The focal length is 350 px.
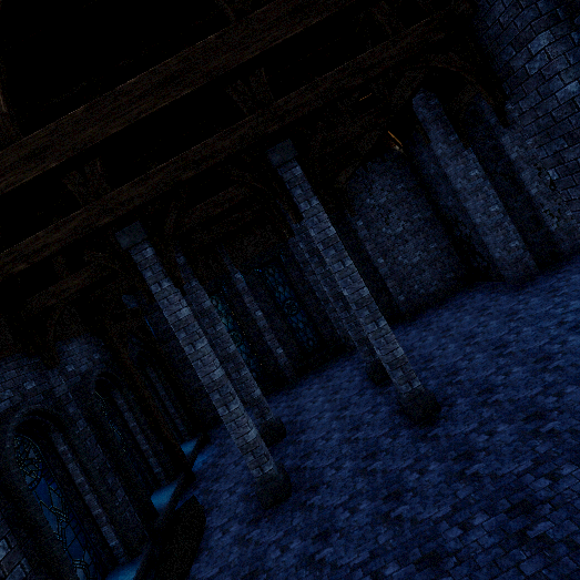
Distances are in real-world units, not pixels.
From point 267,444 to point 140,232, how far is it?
7557 mm

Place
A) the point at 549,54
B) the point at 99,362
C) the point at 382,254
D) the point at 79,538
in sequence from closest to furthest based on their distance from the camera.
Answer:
the point at 549,54 → the point at 79,538 → the point at 99,362 → the point at 382,254

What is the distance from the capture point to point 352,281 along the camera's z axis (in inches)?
332

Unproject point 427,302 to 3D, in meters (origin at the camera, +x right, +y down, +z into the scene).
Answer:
(6.23, 0.51, 16.57)

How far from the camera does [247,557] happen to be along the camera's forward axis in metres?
7.22

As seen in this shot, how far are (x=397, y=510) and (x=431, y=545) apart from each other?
957mm

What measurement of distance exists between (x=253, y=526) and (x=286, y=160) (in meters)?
8.30

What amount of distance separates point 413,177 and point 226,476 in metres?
14.3

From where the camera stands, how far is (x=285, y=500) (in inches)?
328

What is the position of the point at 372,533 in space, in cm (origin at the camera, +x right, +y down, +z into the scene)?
(137, 411, 625)

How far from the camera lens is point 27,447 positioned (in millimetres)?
7344

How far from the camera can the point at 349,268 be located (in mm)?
8419

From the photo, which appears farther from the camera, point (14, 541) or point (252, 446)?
point (252, 446)

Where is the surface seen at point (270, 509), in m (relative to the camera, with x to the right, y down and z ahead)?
(-0.48, 5.01, 8.32)

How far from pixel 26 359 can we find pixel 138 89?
7360mm

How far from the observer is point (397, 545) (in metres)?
5.80

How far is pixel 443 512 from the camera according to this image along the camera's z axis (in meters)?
5.94

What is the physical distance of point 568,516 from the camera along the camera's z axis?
495 cm

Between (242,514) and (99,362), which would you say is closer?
(242,514)

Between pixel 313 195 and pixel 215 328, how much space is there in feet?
17.7

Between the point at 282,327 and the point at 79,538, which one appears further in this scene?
the point at 282,327

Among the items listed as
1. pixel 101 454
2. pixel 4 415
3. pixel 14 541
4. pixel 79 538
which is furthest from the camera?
pixel 101 454

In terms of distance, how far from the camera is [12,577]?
547 centimetres
